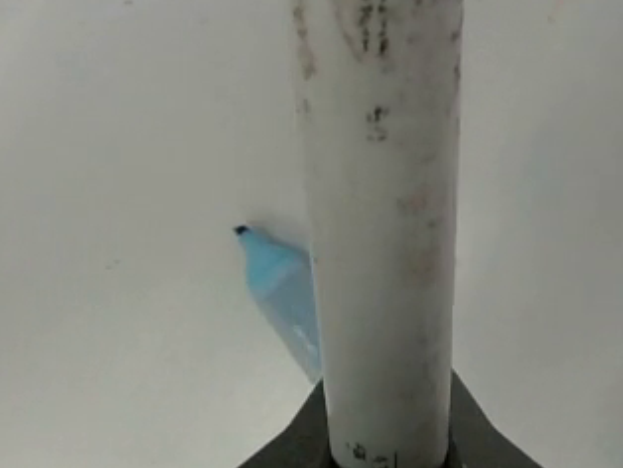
**Question:** More than 0.2 meters between the camera and the surface at [268, 272]? Write 1 for yes and 0 for no.
**Answer:** 1

**Question:** The surface at [395, 278] or the surface at [508, 421], farther from camera?
**Answer:** the surface at [508, 421]

**Question:** Find the distance between the surface at [268, 272] and the surface at [163, 40].
**Answer:** 0.116 meters

**Question:** Compute the depth of the surface at [411, 177] in camera coordinates.
**Answer:** 0.071 meters

**Question:** delta depth the surface at [163, 40] vs the surface at [360, 213]?
**Answer:** 0.265 meters

**Question:** The surface at [241, 40] is how far from the camera?
**Answer:** 0.322 meters

**Question:** Kindly provide the distance between the surface at [395, 278] and the surface at [508, 421].
**Answer:** 0.200 meters

